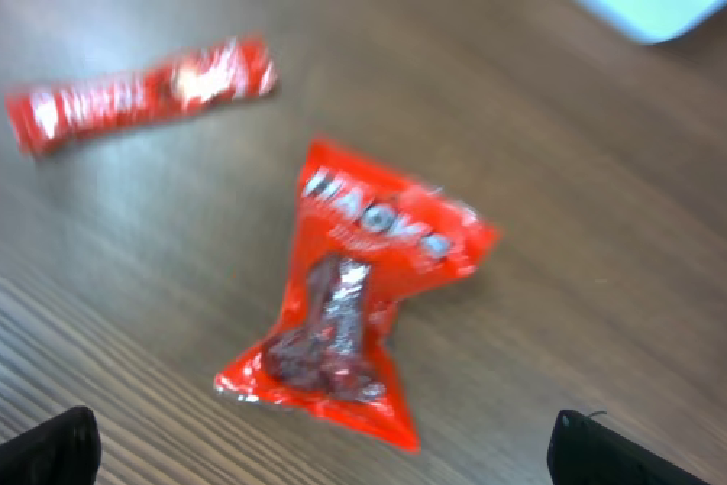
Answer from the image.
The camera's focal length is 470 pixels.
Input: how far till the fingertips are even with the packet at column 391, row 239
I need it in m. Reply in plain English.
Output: Roughly 0.159 m ahead of the tips.
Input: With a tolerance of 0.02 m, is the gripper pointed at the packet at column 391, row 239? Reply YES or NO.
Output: NO
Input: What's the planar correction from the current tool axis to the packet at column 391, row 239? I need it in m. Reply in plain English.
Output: Move 0.035 m to the right and 0.022 m down.
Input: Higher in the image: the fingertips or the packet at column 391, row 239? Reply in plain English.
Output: The packet at column 391, row 239 is higher in the image.
